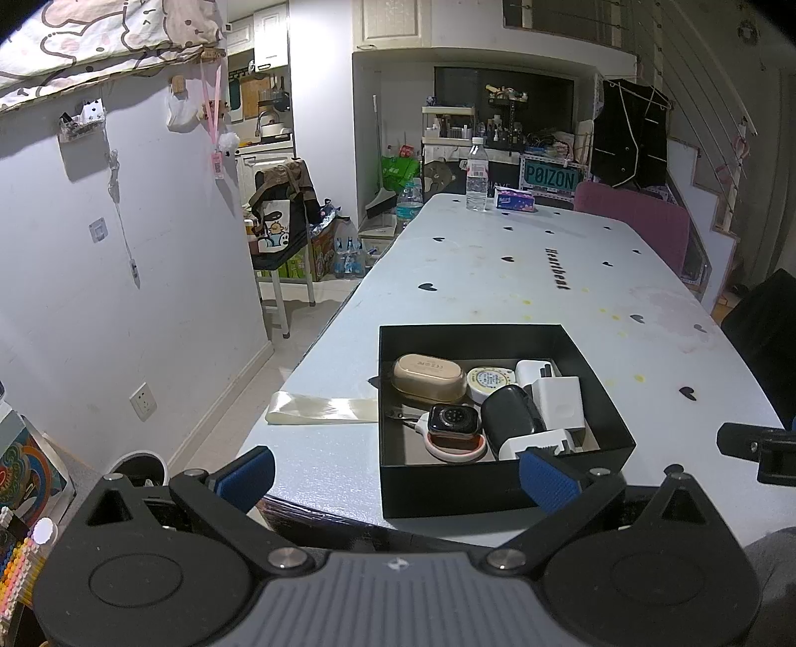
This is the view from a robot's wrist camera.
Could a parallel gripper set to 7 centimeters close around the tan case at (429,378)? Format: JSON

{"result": true}

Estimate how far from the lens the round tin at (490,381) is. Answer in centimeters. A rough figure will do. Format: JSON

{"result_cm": 37}

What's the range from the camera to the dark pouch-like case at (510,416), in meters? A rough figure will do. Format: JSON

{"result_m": 0.31}

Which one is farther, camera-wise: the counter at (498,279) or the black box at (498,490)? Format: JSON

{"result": "counter"}

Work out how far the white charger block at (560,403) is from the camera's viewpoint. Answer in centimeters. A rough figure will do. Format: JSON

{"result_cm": 32}

